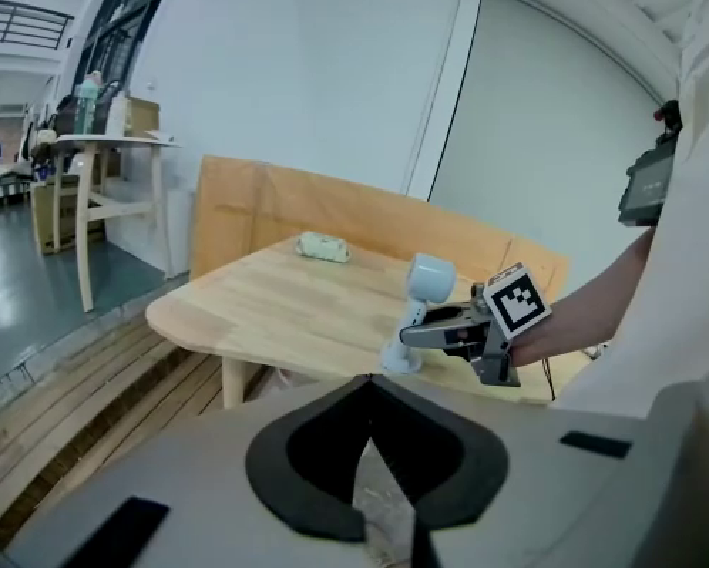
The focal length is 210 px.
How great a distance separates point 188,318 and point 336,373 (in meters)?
0.245

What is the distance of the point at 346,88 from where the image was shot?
0.779m

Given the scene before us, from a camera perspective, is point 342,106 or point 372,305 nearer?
point 372,305

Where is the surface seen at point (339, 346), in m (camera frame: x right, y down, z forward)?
(-0.024, 0.101, 0.340)

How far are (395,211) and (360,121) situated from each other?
1.496 ft

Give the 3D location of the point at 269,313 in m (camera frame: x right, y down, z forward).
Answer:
(-0.150, 0.054, 0.367)

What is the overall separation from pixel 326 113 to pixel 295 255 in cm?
73.7

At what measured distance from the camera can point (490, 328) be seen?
222 mm

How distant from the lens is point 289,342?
31.9 cm

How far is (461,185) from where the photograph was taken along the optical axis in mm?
968

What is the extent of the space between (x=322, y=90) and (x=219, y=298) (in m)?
1.040

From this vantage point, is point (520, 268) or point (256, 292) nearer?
point (520, 268)

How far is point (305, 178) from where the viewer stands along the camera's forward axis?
89.9 centimetres

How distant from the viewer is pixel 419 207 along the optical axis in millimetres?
867

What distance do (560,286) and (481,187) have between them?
69.1cm

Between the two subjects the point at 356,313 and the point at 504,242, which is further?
the point at 504,242

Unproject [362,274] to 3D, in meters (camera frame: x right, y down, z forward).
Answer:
(0.024, -0.030, 0.651)

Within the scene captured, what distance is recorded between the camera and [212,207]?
97.1cm

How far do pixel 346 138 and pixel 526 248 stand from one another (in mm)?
998

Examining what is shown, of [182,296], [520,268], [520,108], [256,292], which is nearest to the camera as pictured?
[520,268]

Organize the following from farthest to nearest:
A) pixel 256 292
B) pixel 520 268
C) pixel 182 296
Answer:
pixel 256 292, pixel 182 296, pixel 520 268

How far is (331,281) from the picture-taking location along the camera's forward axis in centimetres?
55.1

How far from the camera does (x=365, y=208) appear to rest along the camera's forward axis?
2.968 ft
